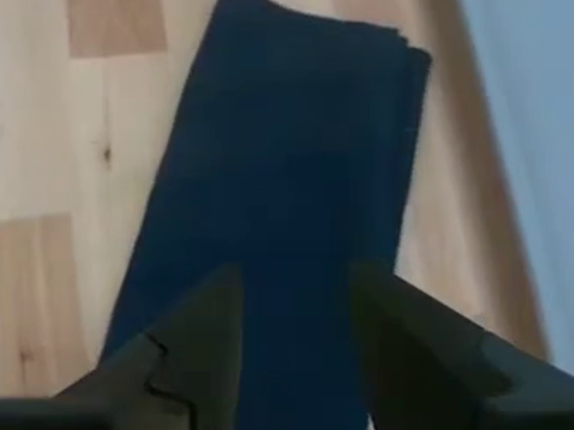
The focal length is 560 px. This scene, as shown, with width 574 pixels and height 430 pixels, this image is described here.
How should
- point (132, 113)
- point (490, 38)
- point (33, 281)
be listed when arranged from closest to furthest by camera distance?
1. point (33, 281)
2. point (132, 113)
3. point (490, 38)

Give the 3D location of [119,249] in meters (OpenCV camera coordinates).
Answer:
(-0.075, 0.015, 0.241)

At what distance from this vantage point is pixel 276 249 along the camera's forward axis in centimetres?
24.7

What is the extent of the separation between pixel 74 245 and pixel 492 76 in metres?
0.210

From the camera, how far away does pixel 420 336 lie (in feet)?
0.250

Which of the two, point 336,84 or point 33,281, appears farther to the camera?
point 336,84

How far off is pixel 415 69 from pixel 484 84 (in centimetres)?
3.3

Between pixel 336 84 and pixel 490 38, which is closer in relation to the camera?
pixel 336 84

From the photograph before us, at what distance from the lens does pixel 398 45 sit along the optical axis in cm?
26.7

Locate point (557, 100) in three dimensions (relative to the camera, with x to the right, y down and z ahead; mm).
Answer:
(140, -60, 297)

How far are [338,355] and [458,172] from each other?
0.110 m

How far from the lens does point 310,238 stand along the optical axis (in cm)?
25.0

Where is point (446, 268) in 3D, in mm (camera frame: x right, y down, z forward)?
(74, 25, 270)

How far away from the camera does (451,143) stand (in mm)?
283

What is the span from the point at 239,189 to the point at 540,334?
0.148 metres

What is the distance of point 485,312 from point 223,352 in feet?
0.718

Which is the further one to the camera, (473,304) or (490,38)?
(490,38)

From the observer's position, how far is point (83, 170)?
0.244 meters

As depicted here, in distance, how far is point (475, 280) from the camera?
27.1 centimetres

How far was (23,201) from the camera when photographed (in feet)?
0.775

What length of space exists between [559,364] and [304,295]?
0.375 feet

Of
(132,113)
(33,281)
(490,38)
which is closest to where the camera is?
(33,281)

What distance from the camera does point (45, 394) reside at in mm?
224
